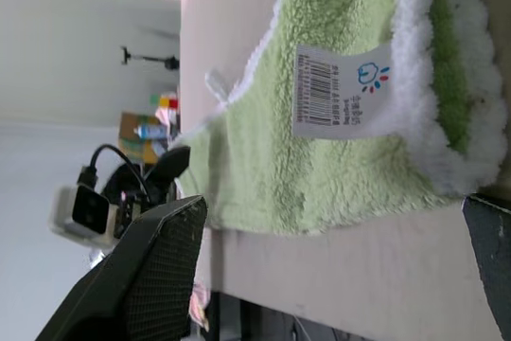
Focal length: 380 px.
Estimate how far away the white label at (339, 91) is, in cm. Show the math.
Physical size ≈ 3.0 cm
Endpoints: (293, 91), (389, 91)
Size in pixels = 389 - 293 = 96 px
Depth = focal length · physical size / size in pixels = 380 · 3.0 / 96 = 11.9 cm
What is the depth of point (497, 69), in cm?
9.0
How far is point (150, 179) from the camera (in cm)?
37.7
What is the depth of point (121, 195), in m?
0.369
